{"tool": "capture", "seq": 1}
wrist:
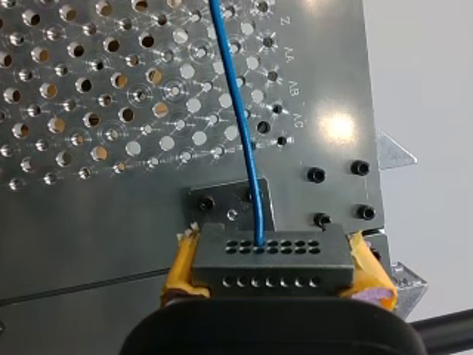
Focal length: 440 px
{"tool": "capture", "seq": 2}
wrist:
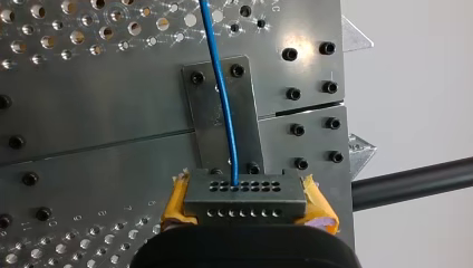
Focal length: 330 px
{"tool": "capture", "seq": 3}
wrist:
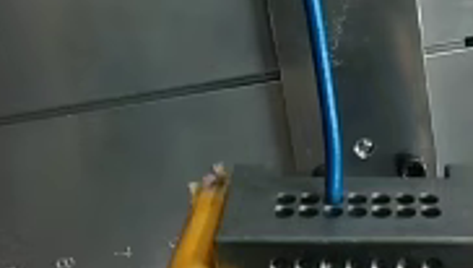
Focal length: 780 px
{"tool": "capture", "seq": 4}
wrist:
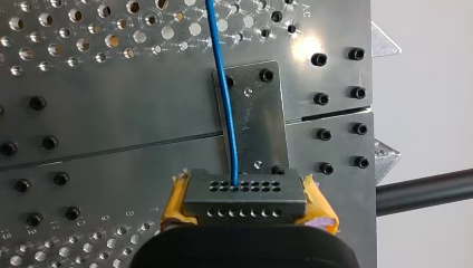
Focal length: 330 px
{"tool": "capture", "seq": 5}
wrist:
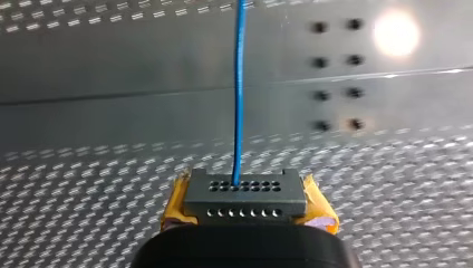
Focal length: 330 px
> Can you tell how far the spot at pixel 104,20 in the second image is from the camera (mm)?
234 mm.
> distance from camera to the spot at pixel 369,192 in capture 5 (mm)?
345 mm.
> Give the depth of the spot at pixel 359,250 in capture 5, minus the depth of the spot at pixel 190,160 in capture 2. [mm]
99 mm.
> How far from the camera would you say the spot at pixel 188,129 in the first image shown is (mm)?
274 mm.
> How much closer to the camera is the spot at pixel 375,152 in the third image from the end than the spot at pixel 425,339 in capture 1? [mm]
67 mm.
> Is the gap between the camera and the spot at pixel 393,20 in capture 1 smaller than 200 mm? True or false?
False.
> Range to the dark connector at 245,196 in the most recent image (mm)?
114 mm.
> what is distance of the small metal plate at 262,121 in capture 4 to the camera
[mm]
262 mm.
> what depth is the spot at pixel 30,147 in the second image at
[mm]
252 mm.
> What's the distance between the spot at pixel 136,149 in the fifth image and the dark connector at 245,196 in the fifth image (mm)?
254 mm.
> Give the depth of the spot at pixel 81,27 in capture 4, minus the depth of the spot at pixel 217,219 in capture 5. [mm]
121 mm.
